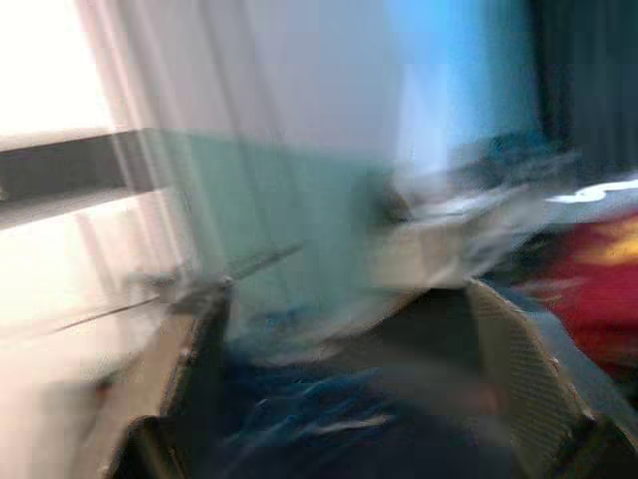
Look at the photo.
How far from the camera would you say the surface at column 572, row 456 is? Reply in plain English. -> The surface at column 572, row 456 is at a depth of 7.2 cm.
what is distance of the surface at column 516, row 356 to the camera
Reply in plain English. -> The camera is separated from the surface at column 516, row 356 by 8.3 cm.
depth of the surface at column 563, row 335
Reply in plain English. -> In camera coordinates, the surface at column 563, row 335 has a depth of 8.1 cm.
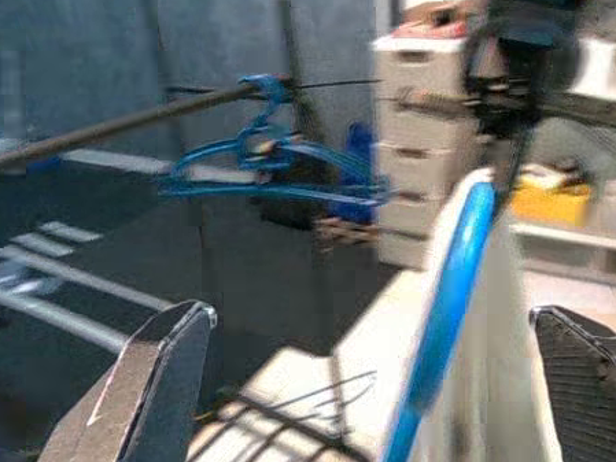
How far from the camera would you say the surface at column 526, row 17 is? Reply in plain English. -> The surface at column 526, row 17 is at a depth of 24.0 cm.
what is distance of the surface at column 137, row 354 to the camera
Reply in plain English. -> The camera is separated from the surface at column 137, row 354 by 8.5 cm.
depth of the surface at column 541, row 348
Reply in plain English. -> In camera coordinates, the surface at column 541, row 348 has a depth of 10.7 cm.
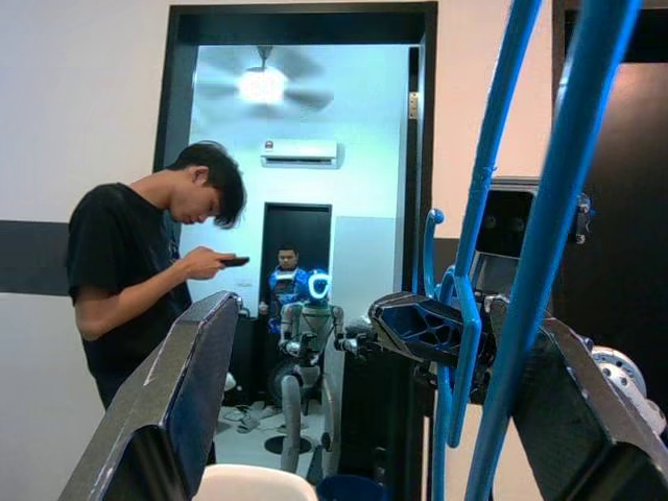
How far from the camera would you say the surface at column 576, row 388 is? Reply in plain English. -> The surface at column 576, row 388 is at a depth of 7.0 cm.
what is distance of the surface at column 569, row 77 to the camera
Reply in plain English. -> The camera is separated from the surface at column 569, row 77 by 6.3 cm.
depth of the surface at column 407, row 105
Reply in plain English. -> In camera coordinates, the surface at column 407, row 105 has a depth of 132.8 cm.
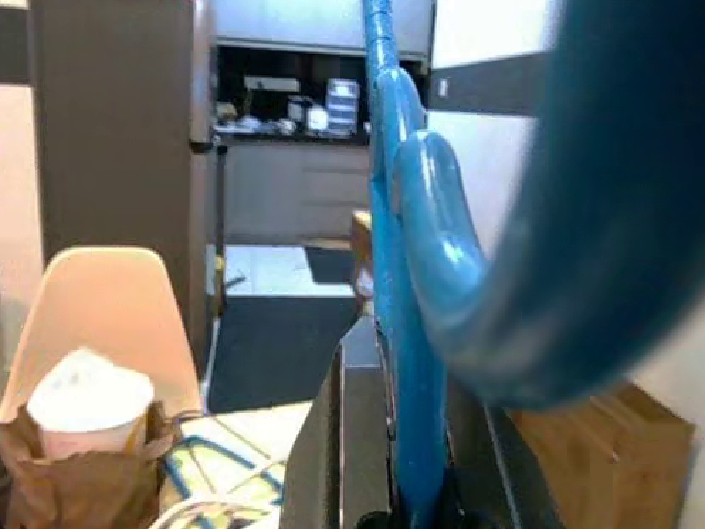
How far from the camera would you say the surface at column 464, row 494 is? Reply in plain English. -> The surface at column 464, row 494 is at a depth of 6.8 cm.
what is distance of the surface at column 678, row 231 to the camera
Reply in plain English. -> The camera is separated from the surface at column 678, row 231 by 5.2 cm.
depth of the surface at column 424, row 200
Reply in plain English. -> In camera coordinates, the surface at column 424, row 200 has a depth of 6.5 cm.
